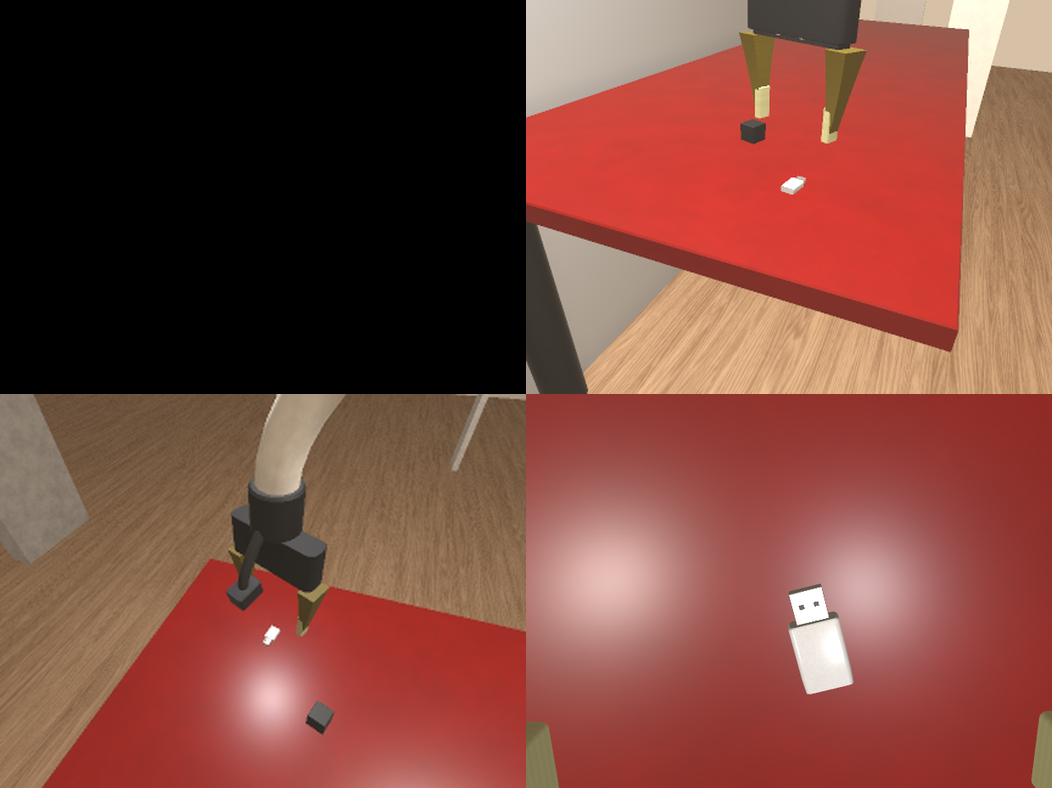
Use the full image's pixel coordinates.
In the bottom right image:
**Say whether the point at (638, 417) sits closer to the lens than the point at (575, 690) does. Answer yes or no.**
Yes

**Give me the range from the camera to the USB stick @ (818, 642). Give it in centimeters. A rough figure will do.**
It's about 16 centimeters away.

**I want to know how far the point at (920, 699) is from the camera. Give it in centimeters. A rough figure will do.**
18 centimeters.

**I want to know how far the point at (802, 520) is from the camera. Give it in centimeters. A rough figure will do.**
The camera is 16 centimeters from the point at (802, 520).

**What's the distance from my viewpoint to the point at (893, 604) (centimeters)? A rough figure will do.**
Approximately 17 centimeters.

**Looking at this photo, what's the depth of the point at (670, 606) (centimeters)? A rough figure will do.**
I'd estimate 17 centimeters.

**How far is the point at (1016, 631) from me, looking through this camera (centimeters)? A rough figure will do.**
It's roughly 17 centimeters from the lens.

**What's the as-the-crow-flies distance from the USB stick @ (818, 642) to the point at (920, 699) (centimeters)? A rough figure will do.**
About 5 centimeters apart.

